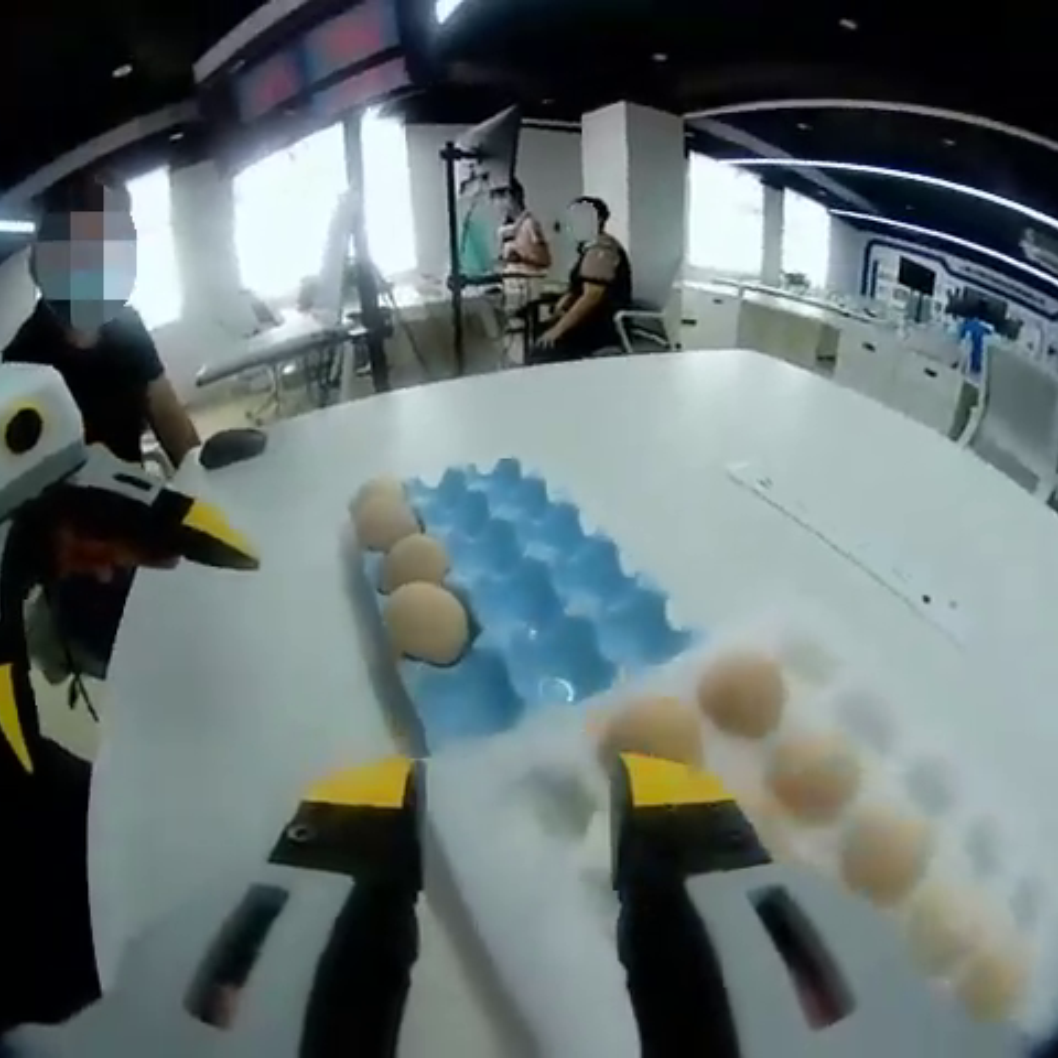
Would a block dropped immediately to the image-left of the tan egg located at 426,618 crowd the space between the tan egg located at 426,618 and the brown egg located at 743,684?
No

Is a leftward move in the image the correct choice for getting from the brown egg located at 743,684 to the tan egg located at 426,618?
Yes

